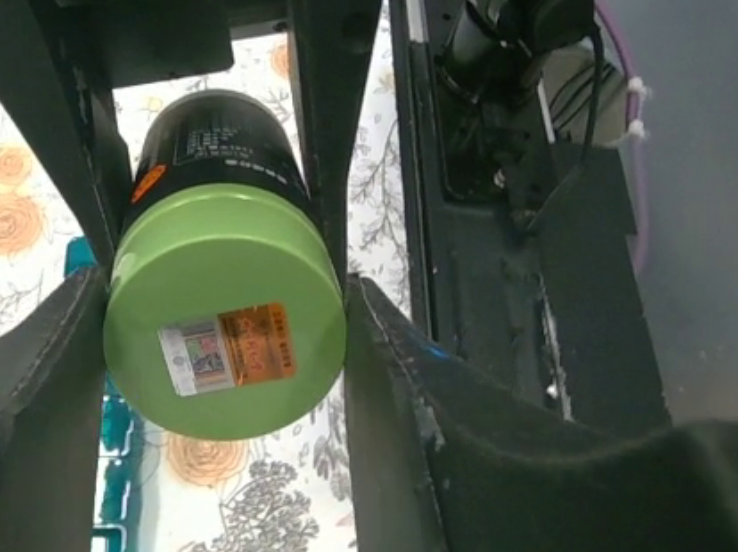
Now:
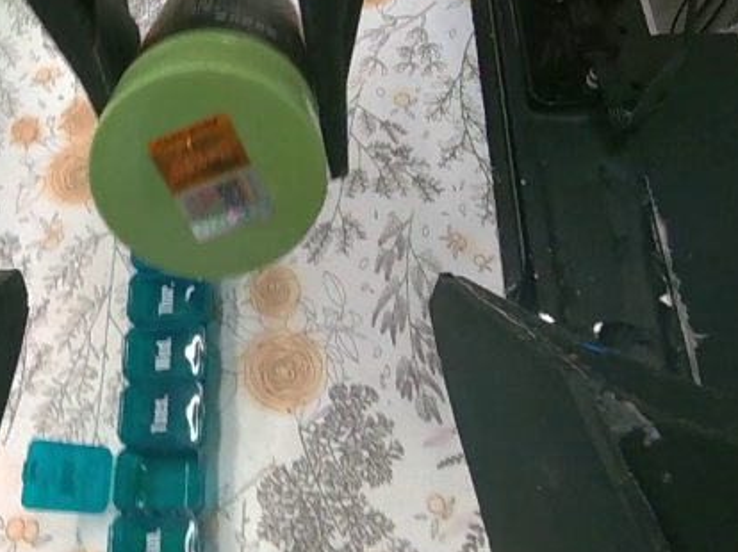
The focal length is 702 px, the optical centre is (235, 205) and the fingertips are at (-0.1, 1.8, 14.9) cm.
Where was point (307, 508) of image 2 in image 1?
out of view
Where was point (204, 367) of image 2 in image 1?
[130, 442]
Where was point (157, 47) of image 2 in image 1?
[175, 200]
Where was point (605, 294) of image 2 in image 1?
[501, 382]
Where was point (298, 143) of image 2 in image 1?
[326, 314]
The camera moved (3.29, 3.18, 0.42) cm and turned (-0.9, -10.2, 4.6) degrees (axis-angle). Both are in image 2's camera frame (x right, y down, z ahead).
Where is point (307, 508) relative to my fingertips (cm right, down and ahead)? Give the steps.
In image 1: out of view, so can't triangulate
Depth ~ 30.8 cm
Right of the camera = (x - centre x) * depth / focal length = (307 - 235) * 30.8 / 702 = 3.2 cm
Down from the camera = (y - centre y) * depth / focal length = (508 - 205) * 30.8 / 702 = 13.3 cm
From the fingertips = (right, down, depth) - fingertips = (3.2, 13.3, 30.8) - (-0.1, 1.8, 14.9) = (3.3, 11.5, 15.9) cm
Between the fingers? no
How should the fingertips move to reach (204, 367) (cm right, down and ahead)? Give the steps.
In image 1: (130, 442)
Lens distortion: small
Corrected for the turn = (130, 442) rotated by (0.9, 10.2, -4.6) degrees = (274, 430)
Disparity in x = 274 - 204 = 70 px
Pixels from centre = 274 - 235 = 39 px
Depth = (focal length * move right - pixels from centre * move ahead) / disparity = (702 * 3.29 - 39 * 0.42) / 70 = (2309.58 - 16.38) / 70 = 2293.2 / 70 = 32.8 cm
Right of the camera = (x - centre x) * depth / focal length = (204 - 235) * 32.8 / 702 = -1.4 cm
Down from the camera = (y - centre y) * depth / focal length = (367 - 205) * 32.8 / 702 = 7.6 cm
From the fingertips = (right, down, depth) - fingertips = (-1.4, 7.6, 32.8) - (-0.1, 1.8, 14.9) = (-1.3, 5.8, 17.9) cm
Between the fingers? no
